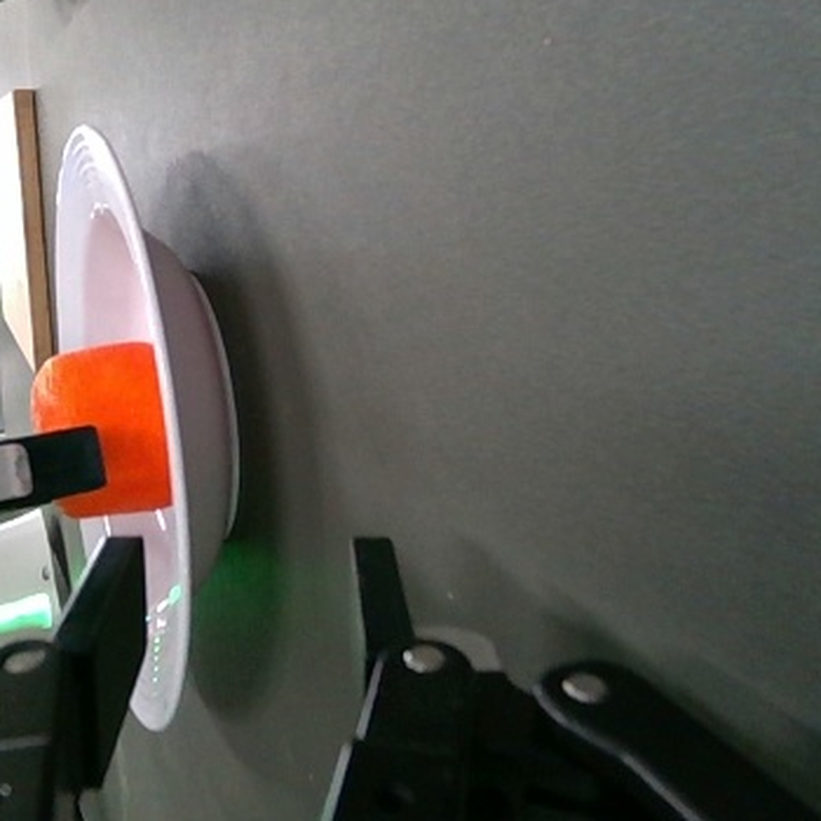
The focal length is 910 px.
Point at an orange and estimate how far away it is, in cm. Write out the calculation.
Position in the image: (99, 416)
Endpoints: (88, 347), (112, 514)
Size in the image = √((112 - 88)² + (514 - 347)²) = 169 px
Actual size ≈ 5.9 cm
Depth = focal length × actual size / size in the image = 910 × 5.9 / 169 = 31.8 cm
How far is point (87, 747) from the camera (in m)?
0.13
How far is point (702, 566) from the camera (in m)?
0.12
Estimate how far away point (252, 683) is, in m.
0.31
